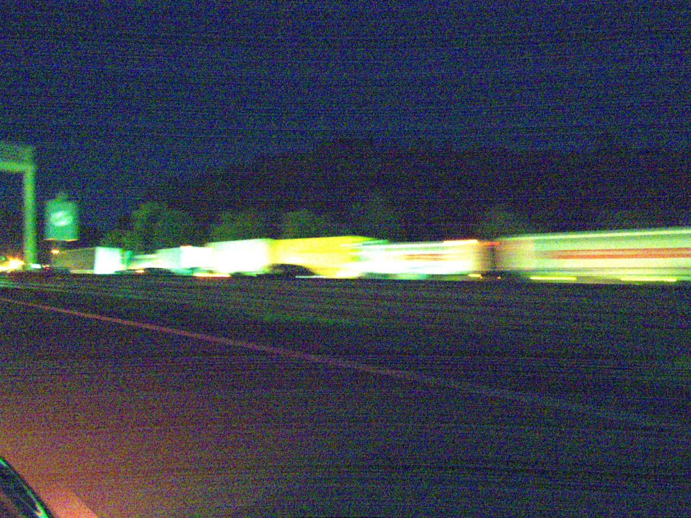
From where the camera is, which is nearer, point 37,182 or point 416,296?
point 416,296

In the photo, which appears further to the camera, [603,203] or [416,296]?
[603,203]

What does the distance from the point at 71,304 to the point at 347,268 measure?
12.8 metres

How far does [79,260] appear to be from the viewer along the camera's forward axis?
49656 mm

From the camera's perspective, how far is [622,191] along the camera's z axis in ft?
185

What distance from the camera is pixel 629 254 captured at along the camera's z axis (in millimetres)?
15124

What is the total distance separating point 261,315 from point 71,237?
683 inches

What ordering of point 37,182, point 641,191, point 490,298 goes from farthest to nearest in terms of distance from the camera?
point 641,191 → point 37,182 → point 490,298

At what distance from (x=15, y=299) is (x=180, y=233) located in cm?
4398

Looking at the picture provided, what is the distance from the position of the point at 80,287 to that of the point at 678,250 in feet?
72.0

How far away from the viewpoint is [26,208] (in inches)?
1019

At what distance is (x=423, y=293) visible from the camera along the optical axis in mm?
7128

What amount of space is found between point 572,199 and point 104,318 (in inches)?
2427

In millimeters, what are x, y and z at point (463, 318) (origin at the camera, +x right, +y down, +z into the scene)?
(1829, 900, 6681)

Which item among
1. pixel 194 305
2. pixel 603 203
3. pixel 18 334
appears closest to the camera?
pixel 18 334

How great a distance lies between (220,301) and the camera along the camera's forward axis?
1106 cm

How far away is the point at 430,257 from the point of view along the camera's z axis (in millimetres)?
20196

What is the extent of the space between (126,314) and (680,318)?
1300 centimetres

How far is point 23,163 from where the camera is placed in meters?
26.4

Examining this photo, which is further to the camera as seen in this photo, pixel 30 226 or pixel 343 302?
pixel 30 226

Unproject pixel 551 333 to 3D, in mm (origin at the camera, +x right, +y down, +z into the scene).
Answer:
(2769, 978, 5793)

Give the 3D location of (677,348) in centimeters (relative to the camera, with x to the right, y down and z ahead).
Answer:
(383, 100, 497)

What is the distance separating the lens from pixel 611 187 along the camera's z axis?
5723 cm
